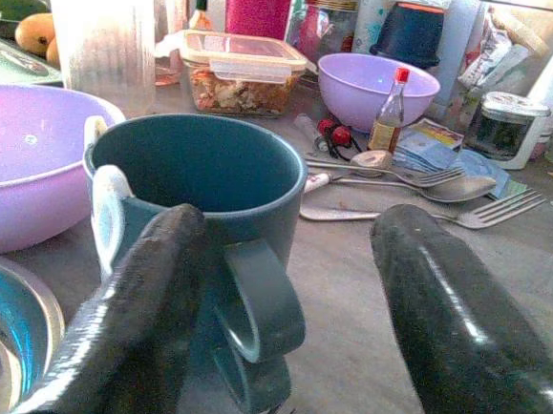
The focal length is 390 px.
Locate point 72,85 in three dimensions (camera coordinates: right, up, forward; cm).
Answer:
(-18.5, 11.0, 34.0)

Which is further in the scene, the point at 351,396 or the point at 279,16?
the point at 279,16

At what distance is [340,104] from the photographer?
39.8 cm

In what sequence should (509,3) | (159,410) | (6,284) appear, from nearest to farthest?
(159,410) → (6,284) → (509,3)

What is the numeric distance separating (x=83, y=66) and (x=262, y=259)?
308 millimetres

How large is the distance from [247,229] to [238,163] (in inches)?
2.83

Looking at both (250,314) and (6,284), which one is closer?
(250,314)

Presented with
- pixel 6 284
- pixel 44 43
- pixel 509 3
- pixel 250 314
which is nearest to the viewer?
pixel 250 314

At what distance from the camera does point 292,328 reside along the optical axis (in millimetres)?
106

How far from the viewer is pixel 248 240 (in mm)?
120

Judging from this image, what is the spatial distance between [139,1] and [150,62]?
0.176 ft

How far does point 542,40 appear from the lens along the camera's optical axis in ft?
1.30

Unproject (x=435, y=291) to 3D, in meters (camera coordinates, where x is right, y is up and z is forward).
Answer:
(0.026, -0.014, 0.065)

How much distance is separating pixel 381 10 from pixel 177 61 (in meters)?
0.28

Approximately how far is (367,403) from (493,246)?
164 mm

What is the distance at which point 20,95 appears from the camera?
0.803 feet

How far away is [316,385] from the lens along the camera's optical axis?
0.520ft

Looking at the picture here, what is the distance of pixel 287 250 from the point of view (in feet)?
0.47

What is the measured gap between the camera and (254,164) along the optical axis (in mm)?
180

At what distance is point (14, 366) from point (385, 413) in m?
0.14

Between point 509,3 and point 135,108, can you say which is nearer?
point 135,108

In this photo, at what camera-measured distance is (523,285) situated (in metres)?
0.23

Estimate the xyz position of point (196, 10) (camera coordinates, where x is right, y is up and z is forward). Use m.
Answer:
(-0.108, 0.263, 0.505)
